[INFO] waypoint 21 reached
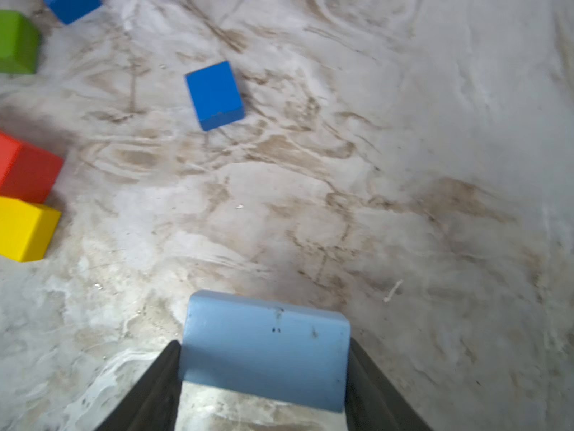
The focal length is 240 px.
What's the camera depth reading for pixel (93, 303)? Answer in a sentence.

From the lens, pixel (93, 303) is about 13.8 cm away.

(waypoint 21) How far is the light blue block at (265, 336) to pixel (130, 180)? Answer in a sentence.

The vector from the light blue block at (265, 336) to pixel (130, 180) has a length of 12.8 cm.

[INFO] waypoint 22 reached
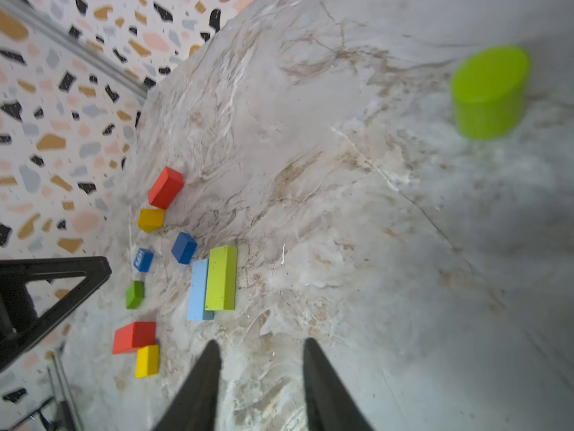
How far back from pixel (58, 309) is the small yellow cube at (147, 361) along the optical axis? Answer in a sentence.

Compared with pixel (58, 309), the small yellow cube at (147, 361) is farther from the lens by 13.0 cm.

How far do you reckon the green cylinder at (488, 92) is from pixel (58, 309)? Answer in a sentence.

Taking depth into account, the green cylinder at (488, 92) and pixel (58, 309) are 28.2 cm apart.

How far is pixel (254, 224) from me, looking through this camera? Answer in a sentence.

The range from the camera to pixel (254, 224) is 25.4 cm.

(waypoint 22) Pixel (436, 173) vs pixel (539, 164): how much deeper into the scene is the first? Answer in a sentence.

The additional distance from the camera to pixel (436, 173), beyond pixel (539, 164), is 2.7 cm.

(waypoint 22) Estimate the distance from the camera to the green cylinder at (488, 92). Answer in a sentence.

Measured from the camera, the green cylinder at (488, 92) is 12.9 cm away.

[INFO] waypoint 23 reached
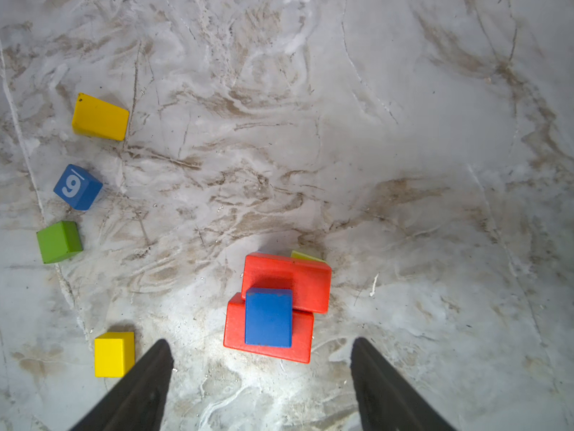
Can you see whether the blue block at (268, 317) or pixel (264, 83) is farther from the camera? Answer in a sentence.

Ranking the blue block at (268, 317) and pixel (264, 83) by depth, the farther comes out as pixel (264, 83).

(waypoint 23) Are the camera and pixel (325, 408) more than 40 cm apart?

No

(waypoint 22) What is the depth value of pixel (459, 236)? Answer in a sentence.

The distance from the camera to pixel (459, 236) comes out to 15.1 cm.

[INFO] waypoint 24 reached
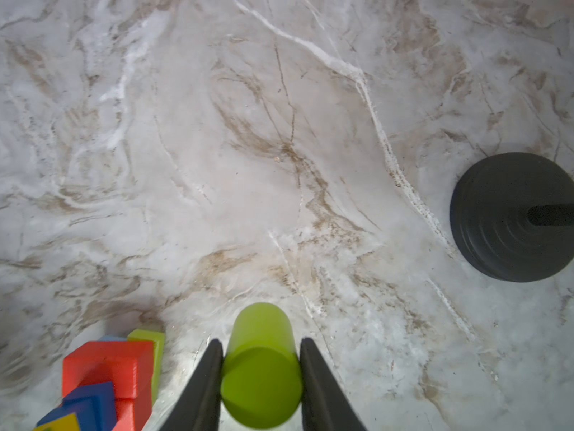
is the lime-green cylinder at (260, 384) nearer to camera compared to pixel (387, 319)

Yes

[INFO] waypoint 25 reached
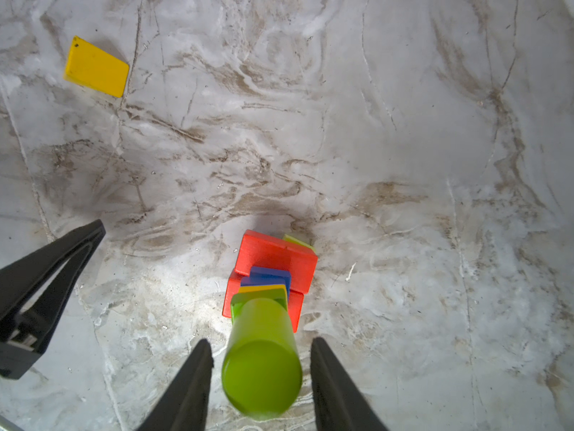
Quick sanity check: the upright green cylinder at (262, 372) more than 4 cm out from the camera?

Yes

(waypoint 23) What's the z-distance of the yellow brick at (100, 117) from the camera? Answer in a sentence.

The depth at the yellow brick at (100, 117) is 20.7 cm.

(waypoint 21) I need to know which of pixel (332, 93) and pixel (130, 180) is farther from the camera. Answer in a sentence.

From the camera's viewpoint, the farther of pixel (332, 93) and pixel (130, 180) is pixel (332, 93).

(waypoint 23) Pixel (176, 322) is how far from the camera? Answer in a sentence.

Pixel (176, 322) sits 21.0 cm from the camera.

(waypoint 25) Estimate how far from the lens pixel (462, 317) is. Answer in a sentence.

The depth at pixel (462, 317) is 24.9 cm.

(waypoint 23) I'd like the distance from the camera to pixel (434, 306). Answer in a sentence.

Pixel (434, 306) lies at roughly 20.6 cm from the camera.

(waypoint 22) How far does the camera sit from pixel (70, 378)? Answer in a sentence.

Pixel (70, 378) is at a depth of 45.7 cm.

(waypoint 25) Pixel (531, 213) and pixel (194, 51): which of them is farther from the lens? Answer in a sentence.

As for pixel (531, 213) and pixel (194, 51), the farther away is pixel (531, 213).

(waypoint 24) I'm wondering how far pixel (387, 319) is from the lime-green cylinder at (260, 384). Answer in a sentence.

The 3D distance between the lime-green cylinder at (260, 384) and pixel (387, 319) comes to 19.6 cm.

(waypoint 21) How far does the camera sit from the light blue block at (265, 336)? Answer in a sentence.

The depth of the light blue block at (265, 336) is 8.7 cm.

